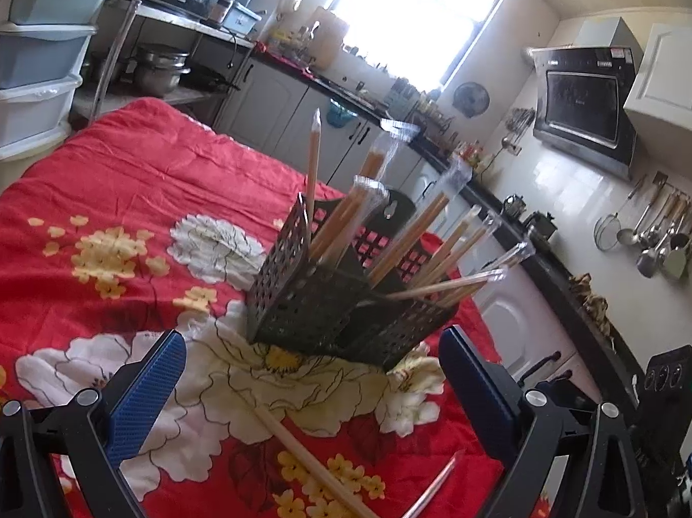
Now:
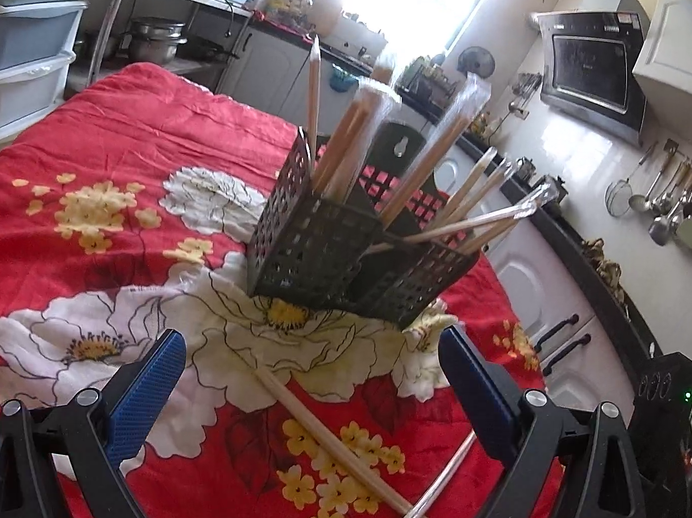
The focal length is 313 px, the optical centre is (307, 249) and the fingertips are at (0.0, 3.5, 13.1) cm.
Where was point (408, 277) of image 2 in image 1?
[393, 327]
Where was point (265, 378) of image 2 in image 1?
[263, 415]
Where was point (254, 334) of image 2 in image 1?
[253, 377]
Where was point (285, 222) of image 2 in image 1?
[284, 283]
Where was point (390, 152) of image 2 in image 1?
[380, 214]
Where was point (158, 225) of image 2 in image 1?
[167, 273]
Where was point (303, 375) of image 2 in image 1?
[296, 413]
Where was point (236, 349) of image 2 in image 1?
[238, 390]
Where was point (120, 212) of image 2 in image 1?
[132, 259]
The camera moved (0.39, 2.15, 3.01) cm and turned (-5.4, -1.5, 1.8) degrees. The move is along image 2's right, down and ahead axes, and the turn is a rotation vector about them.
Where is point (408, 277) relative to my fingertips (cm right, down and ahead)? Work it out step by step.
Match in image 1: (393, 327)
Lens distortion: too large to triangulate
Depth ≈ 25.7 cm
Right of the camera ≈ 8.7 cm
Down from the camera ≈ 2.4 cm
Offset = (right, down, depth) - fingertips = (8.7, 2.4, 25.7) - (0.0, 3.5, 13.1) = (8.7, -1.1, 12.6) cm
Between the fingers? no
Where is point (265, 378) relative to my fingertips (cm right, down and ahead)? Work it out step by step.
Match in image 1: (263, 415)
Lens distortion: too large to triangulate
Depth ≈ 19.4 cm
Right of the camera ≈ -2.8 cm
Down from the camera ≈ 8.6 cm
Offset = (right, down, depth) - fingertips = (-2.8, 8.6, 19.4) - (0.0, 3.5, 13.1) = (-2.8, 5.1, 6.3) cm
Between the fingers? no
